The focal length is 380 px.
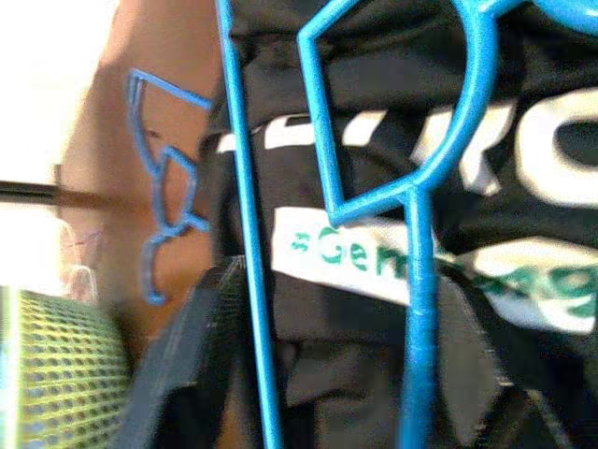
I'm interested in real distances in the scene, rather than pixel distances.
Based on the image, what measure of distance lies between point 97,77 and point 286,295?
52.4 cm

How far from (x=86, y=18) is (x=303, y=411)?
65.8 cm

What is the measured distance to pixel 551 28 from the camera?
3.59 inches

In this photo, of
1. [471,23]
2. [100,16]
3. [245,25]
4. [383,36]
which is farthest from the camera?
[100,16]

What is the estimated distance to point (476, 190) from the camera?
0.107 meters

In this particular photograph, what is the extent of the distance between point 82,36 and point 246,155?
595 mm

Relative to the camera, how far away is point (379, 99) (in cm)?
12.6

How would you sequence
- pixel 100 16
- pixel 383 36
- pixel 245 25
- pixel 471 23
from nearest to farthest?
1. pixel 471 23
2. pixel 383 36
3. pixel 245 25
4. pixel 100 16

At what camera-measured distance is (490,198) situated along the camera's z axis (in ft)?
0.344

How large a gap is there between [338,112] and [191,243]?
0.170 meters

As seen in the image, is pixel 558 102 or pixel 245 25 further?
pixel 245 25

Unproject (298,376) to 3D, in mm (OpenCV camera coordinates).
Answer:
(0, 58, 139)

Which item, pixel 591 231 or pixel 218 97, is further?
pixel 218 97

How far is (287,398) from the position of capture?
0.471 ft

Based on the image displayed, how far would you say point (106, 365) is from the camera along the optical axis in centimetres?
33.2

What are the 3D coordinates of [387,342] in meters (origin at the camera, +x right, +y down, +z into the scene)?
(0.027, 0.037, 0.114)

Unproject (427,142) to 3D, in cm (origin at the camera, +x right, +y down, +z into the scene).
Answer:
(4.0, -2.4, 11.7)

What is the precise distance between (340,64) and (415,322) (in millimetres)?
93

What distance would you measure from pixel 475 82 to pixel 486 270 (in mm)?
50

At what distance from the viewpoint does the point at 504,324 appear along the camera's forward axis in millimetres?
80

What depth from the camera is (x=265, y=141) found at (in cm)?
16.1

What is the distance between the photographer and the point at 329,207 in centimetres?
13.1
